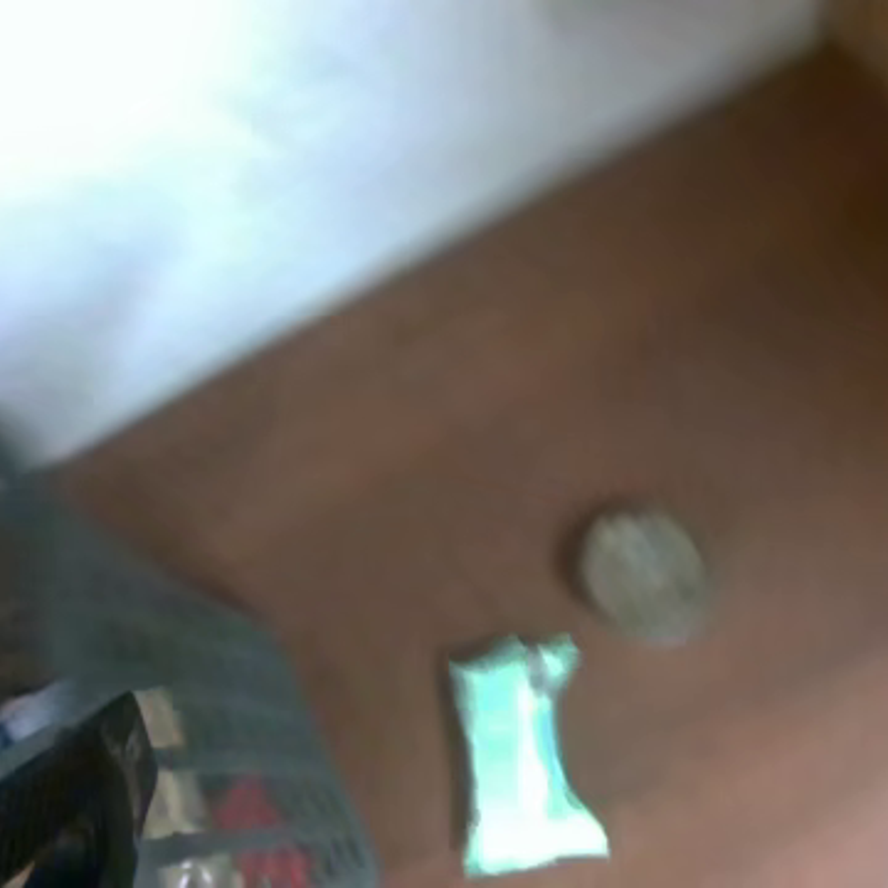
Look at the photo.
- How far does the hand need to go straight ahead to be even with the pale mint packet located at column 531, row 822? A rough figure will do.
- 25 centimeters.
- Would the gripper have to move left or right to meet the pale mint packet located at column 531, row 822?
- Left.
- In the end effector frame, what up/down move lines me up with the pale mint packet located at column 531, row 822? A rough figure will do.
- Down 31 centimeters.
